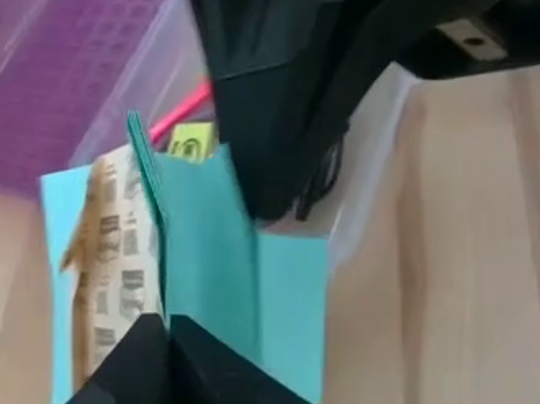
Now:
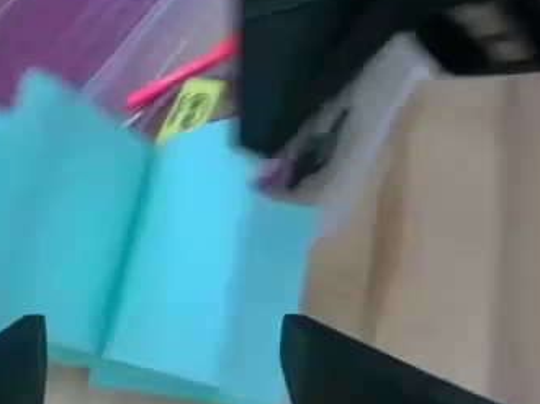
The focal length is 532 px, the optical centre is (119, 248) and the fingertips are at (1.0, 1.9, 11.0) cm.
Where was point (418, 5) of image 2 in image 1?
[397, 39]
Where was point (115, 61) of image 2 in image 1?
[99, 125]
